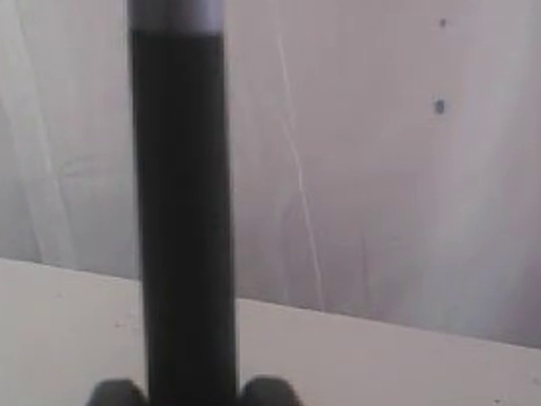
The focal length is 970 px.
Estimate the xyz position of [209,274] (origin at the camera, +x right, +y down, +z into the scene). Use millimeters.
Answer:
(-6, 7, 99)

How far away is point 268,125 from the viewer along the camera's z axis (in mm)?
847

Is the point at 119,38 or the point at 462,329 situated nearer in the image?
the point at 462,329

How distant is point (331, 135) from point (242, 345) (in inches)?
7.46

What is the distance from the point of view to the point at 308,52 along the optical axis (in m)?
0.794

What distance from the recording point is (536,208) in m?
0.729

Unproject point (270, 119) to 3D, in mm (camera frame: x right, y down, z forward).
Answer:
(0, -72, 843)

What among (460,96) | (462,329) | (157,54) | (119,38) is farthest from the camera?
(119,38)

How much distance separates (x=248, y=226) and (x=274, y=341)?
17.5 cm

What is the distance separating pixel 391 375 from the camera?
27.08 inches

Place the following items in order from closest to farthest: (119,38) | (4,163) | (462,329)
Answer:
(462,329)
(119,38)
(4,163)

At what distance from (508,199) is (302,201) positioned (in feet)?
0.613

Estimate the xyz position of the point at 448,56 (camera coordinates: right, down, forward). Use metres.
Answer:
(0.128, -0.106, 0.724)

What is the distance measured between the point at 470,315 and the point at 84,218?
1.447 ft

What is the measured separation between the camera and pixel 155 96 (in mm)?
95

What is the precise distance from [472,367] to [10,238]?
633 mm

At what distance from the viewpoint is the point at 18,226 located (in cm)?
111.9

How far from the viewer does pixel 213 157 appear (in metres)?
0.097

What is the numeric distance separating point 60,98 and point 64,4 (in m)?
0.102

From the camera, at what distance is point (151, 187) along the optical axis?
0.321 feet

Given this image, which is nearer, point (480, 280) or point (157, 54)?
point (157, 54)

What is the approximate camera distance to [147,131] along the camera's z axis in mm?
97
